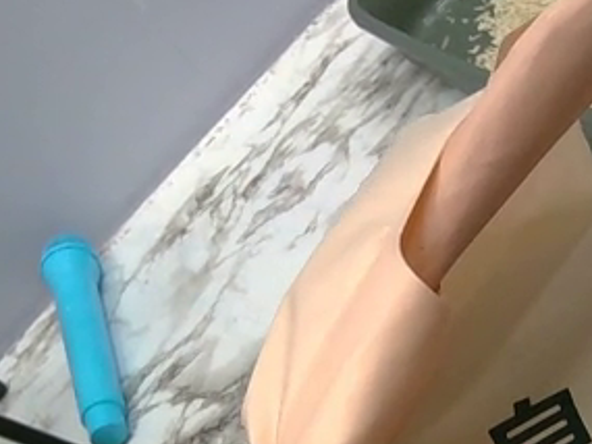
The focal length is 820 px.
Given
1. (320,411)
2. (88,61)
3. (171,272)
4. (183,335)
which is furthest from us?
(88,61)

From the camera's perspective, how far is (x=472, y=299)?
0.424 ft

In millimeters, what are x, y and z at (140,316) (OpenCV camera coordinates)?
(-120, 74, 637)

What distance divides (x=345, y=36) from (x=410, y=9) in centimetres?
9.3

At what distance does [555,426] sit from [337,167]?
460 millimetres

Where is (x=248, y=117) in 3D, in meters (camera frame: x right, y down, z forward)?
(-0.040, -0.088, 0.725)

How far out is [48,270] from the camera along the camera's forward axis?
0.686 metres

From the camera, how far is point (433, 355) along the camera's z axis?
9.4cm

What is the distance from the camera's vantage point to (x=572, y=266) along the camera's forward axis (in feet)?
0.453

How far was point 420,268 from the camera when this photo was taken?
0.100 metres

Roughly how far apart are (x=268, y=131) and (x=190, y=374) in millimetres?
228

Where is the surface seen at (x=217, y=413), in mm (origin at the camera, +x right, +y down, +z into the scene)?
(-50, 122, 509)

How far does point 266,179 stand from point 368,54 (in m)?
0.128

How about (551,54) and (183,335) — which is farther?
(183,335)

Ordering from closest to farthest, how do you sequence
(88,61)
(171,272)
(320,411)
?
1. (320,411)
2. (171,272)
3. (88,61)

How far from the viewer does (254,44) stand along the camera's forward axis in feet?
2.491

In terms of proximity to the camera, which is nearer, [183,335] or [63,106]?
[183,335]

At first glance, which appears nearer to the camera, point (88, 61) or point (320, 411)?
point (320, 411)

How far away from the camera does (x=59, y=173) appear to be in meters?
0.724

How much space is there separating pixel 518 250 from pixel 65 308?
55.5 centimetres

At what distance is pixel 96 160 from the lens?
28.92 inches

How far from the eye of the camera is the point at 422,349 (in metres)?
0.092
